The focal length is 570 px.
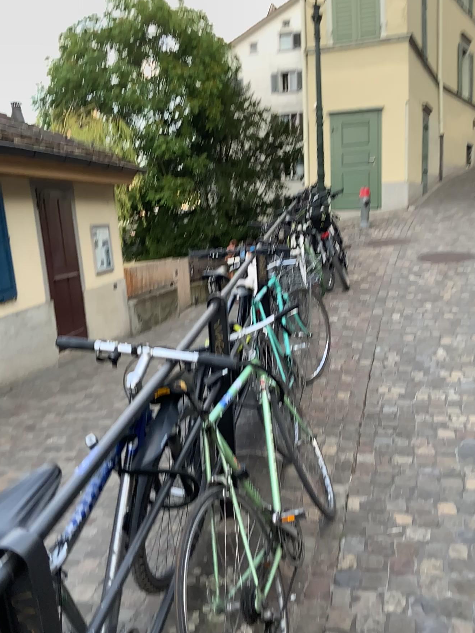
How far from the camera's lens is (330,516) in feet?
8.11

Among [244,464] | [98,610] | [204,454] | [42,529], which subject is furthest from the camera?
[244,464]

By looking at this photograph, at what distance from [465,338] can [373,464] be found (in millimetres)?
2048

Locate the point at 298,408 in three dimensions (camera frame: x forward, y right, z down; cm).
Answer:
(360, 38, 58)

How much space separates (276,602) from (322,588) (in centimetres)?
18

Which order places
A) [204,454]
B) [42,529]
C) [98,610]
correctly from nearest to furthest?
[42,529] < [98,610] < [204,454]

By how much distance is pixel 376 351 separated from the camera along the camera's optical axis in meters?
4.43

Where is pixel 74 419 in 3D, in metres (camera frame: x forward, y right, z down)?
(4.96, -1.40, 0.88)

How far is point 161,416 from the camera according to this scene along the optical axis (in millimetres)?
1760

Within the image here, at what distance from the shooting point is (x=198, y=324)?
6.63 ft

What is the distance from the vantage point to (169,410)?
5.92ft

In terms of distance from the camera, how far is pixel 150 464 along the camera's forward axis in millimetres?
1685

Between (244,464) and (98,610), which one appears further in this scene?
(244,464)

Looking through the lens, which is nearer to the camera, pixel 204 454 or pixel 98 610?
pixel 98 610

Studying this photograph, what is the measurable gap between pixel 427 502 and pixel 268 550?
0.85m

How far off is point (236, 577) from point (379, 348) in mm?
2734

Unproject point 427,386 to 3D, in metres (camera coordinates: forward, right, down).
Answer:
(3.72, 1.24, 0.46)

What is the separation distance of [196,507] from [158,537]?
0.52 meters

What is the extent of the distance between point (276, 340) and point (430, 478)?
1.12 meters

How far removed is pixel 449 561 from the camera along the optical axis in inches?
85.5

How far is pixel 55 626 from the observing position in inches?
36.3

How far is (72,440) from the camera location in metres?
4.42
